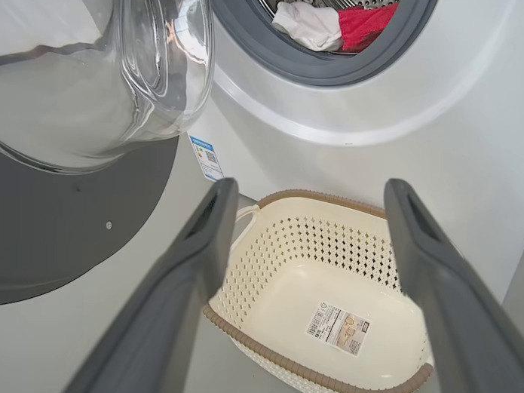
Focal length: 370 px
From where the picture was taken, the basket near (311, 308) is about 0.578 m away.
Physically, the white cloth is about 0.103 m in length.
